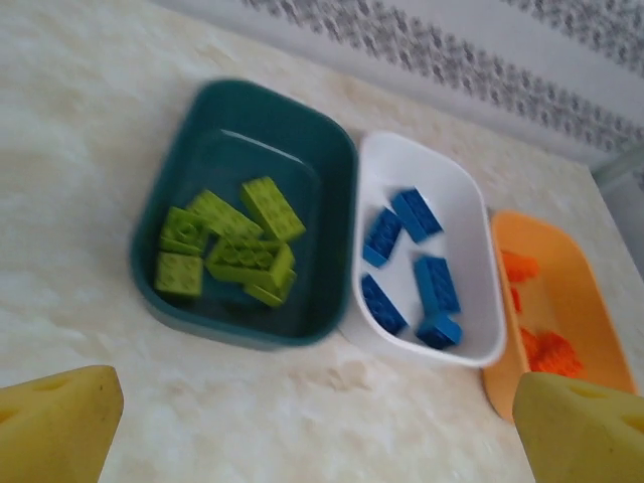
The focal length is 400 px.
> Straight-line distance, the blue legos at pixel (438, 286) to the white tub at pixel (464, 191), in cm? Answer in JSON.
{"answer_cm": 13}
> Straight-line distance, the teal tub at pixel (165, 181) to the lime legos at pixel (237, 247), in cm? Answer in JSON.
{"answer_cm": 8}
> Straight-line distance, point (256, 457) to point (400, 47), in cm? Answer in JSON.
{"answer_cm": 53}
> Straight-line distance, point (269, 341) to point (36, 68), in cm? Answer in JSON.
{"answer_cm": 34}
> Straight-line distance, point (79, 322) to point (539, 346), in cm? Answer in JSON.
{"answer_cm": 46}
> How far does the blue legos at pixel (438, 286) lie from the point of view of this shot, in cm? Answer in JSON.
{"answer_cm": 42}
